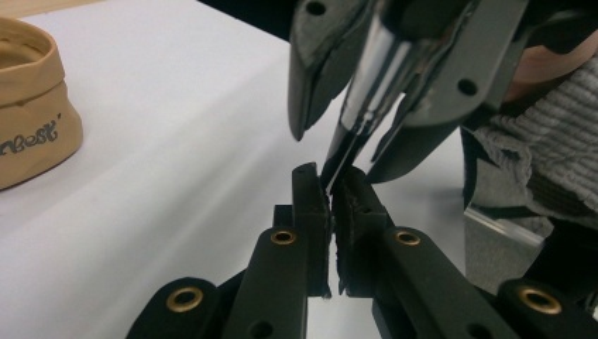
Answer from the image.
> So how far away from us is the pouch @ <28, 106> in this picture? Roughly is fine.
approximately 0.18 meters
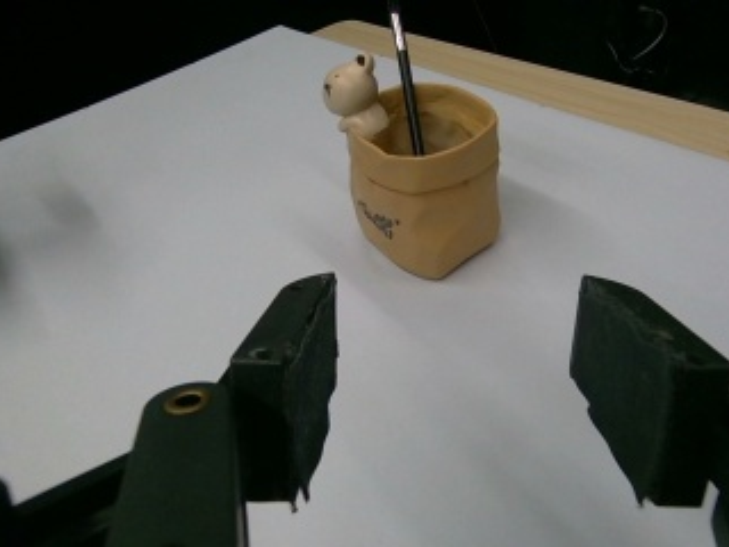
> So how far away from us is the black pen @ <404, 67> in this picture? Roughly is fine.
approximately 0.26 meters
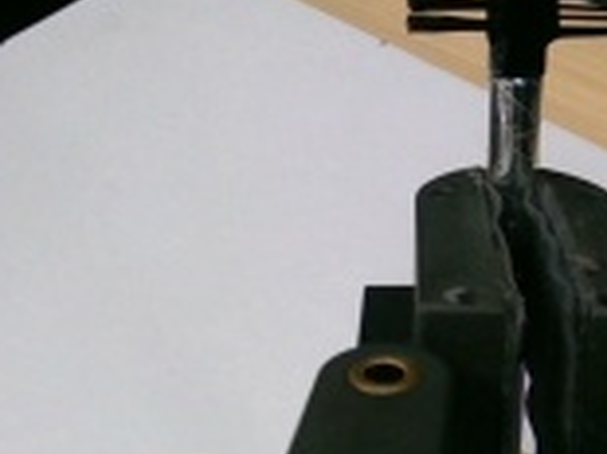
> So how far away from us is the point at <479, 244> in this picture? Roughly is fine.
approximately 0.09 meters
